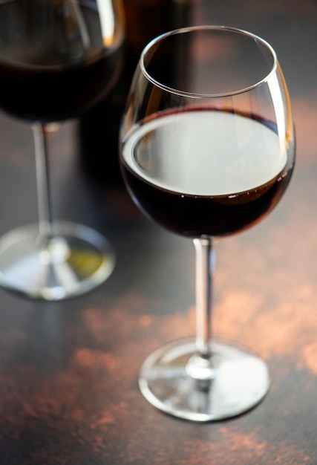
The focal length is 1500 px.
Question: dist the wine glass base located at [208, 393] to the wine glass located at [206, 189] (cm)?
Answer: 14.0 cm.

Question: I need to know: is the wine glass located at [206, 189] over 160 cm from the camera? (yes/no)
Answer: No.

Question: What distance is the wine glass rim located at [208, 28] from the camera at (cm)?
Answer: 79.9 cm.

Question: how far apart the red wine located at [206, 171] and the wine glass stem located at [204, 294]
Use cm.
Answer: 9.7 cm.

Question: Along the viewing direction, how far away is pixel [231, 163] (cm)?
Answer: 76.8 cm.

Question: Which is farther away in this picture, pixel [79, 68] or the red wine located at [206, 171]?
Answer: Pixel [79, 68].

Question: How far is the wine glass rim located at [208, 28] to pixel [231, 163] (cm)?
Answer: 8.0 cm.

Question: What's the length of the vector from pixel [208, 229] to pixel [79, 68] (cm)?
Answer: 15.9 cm.

